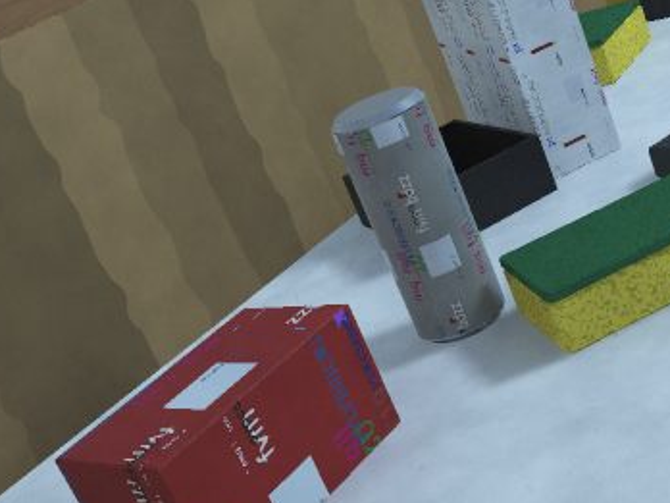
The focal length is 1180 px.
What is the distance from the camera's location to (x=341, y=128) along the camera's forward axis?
61.1 centimetres

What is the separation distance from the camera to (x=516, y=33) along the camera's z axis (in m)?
0.783

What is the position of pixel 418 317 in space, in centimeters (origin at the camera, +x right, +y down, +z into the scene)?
(4.6, 3.6, 64.4)

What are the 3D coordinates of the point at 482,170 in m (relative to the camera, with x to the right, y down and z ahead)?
(0.097, -0.053, 0.774)

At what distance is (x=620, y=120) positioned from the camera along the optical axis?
2.877 feet

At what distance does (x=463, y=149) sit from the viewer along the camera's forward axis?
2.981 ft

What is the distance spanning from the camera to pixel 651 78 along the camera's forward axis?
94.4cm

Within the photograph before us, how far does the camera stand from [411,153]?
1.985ft

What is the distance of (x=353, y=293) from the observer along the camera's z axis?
2.536ft

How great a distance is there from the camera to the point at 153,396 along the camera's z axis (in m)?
0.556

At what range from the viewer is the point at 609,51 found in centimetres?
96.7

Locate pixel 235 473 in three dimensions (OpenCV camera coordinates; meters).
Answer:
(-0.042, 0.095, 0.509)
